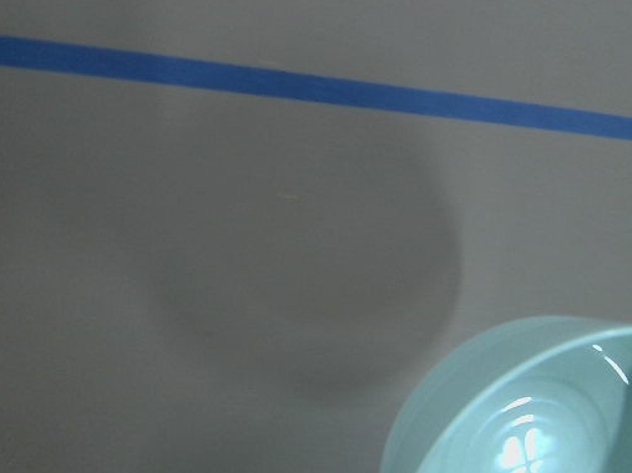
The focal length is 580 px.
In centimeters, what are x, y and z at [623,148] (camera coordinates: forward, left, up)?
(25.0, -13.7, 3.9)

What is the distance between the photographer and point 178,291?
8.77 inches

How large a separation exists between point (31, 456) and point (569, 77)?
0.856 feet

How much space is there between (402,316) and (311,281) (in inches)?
1.70

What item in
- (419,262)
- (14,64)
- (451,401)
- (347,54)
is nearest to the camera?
(451,401)

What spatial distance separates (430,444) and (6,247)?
15.7 cm

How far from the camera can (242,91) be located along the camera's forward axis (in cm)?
21.3

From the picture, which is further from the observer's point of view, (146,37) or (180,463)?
(180,463)

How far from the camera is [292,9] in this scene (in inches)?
8.28

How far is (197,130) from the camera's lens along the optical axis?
0.212 metres

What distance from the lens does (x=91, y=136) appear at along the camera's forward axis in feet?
0.675

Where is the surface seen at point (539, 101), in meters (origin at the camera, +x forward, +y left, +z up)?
(0.237, -0.093, 0.057)

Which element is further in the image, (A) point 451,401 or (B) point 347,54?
(B) point 347,54

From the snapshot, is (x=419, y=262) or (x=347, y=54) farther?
(x=419, y=262)

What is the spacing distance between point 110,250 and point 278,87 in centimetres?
8.6

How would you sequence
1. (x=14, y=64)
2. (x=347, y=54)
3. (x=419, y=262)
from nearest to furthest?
1. (x=14, y=64)
2. (x=347, y=54)
3. (x=419, y=262)

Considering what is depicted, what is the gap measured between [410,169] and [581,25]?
95 millimetres

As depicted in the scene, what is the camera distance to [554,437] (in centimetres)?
19.7

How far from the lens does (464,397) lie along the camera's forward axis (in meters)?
0.167

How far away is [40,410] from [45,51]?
0.130 meters

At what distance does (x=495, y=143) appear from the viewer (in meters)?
0.237

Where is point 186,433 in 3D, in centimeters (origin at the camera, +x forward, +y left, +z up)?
(23.5, 5.2, -7.9)

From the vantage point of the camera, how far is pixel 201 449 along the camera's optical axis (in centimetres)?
23.8
